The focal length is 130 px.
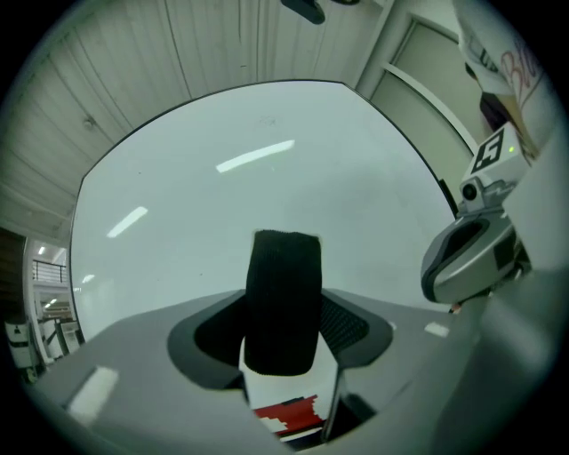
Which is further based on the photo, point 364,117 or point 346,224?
point 364,117

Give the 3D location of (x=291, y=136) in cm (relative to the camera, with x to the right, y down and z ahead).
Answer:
(1.3, -17.6, 23.3)

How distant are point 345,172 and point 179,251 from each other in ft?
1.052

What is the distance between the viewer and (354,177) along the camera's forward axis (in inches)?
8.75

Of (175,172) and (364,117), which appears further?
(364,117)

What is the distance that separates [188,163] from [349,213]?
32.0 cm

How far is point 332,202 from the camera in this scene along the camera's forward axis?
213mm

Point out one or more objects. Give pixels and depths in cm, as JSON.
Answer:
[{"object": "black felt", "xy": [282, 301], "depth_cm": 8.7}]

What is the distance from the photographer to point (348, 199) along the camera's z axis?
21.4 centimetres

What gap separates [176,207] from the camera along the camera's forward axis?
20.3 centimetres

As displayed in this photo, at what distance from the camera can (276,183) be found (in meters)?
0.216

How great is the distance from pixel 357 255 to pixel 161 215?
0.356 m

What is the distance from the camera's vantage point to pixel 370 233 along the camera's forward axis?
0.208 meters

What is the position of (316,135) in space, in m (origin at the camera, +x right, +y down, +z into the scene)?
(0.064, -0.185, 0.238)

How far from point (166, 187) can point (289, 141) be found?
25.7 cm

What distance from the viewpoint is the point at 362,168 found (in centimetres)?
22.9

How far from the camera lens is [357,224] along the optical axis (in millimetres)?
209
